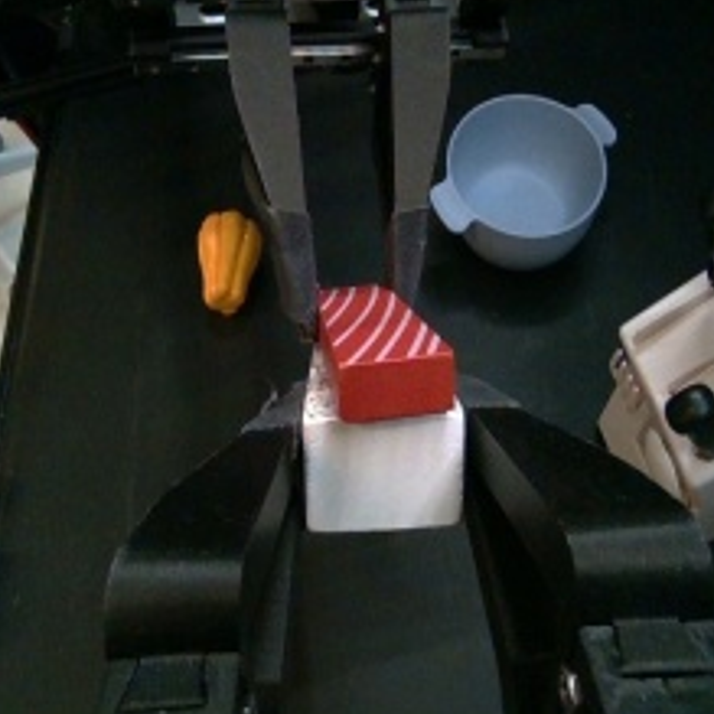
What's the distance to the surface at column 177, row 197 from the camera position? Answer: About 50.6 cm
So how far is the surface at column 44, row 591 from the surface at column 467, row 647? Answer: About 27.4 cm
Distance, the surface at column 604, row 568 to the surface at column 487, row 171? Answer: About 40.5 cm
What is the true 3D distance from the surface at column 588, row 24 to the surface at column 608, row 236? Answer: About 26.1 cm
